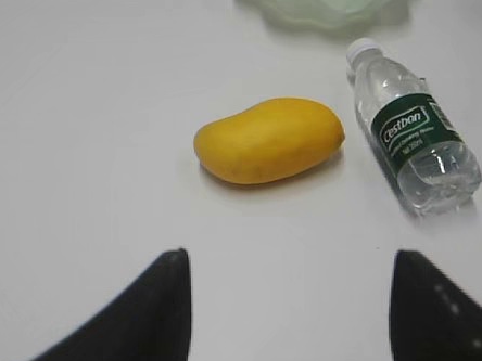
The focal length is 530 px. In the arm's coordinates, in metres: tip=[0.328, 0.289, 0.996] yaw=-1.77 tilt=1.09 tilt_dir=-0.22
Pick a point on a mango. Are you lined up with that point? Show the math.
Mango: at (269, 139)
Spot straight below the gripper: below the image
Offset right in the image ≈ -0.001 m
Offset up in the image ≈ 0.218 m
Image right, in the arm's axes = (cos(yaw), sin(yaw)) = (cos(-1.77), sin(-1.77)) = (-0.198, -0.980)
Image up, in the arm's axes = (-sin(yaw), cos(yaw)) = (0.980, -0.198)
Move = offset right × image right + offset up × image up = -0.001 × (-0.198, -0.980) + 0.218 × (0.980, -0.198) = (0.214, -0.042) m
Target = tip + move = (0.328, 0.289) + (0.214, -0.042) = (0.542, 0.247) m
Distance to move = √(0.214² + (-0.042)²) = 0.218 m
Lined up (within 0.02 m)? 0.218 ≥ 0.02, so no
